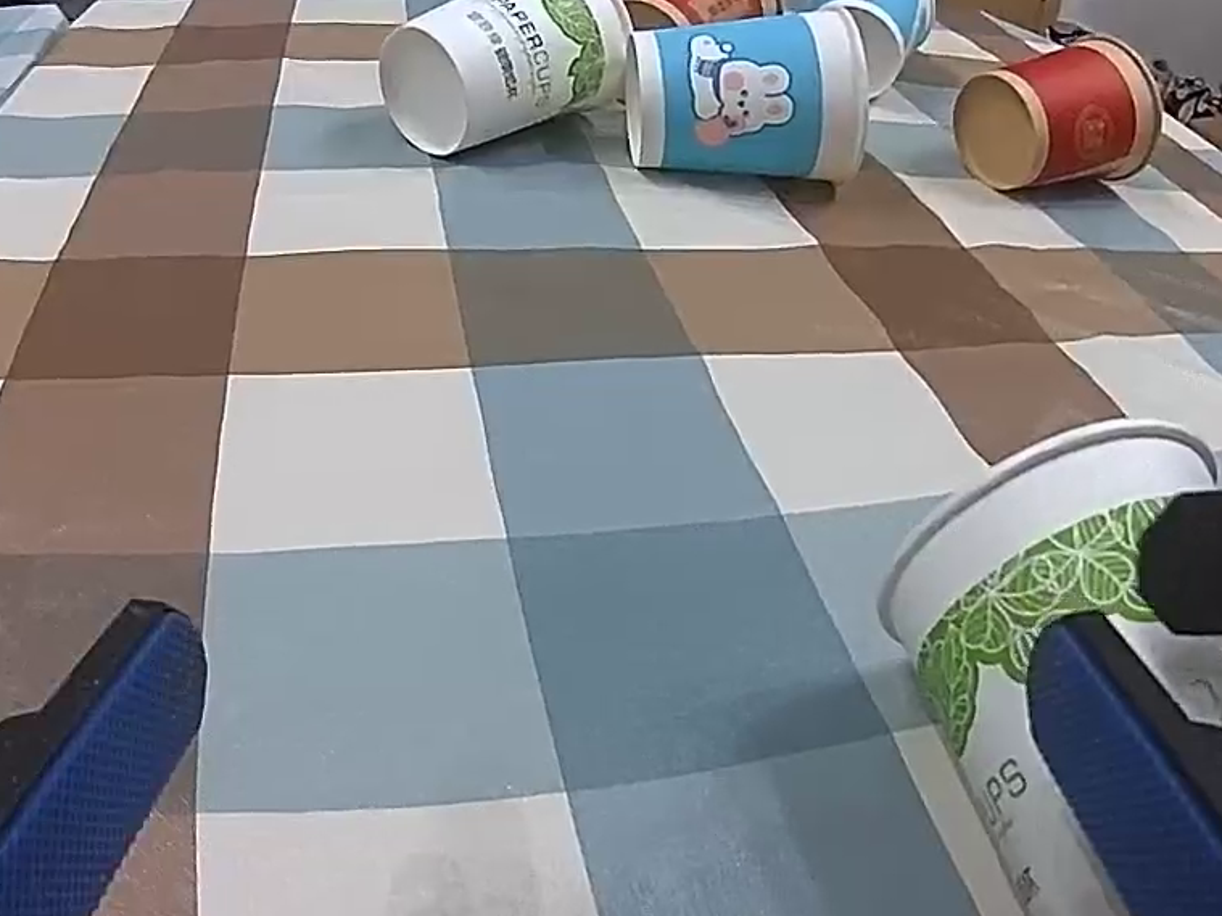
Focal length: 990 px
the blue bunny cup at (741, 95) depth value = 14 in
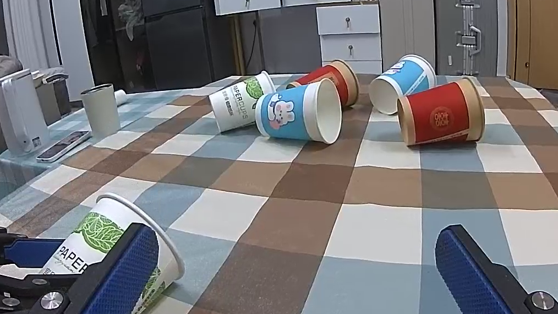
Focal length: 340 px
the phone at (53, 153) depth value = 27 in
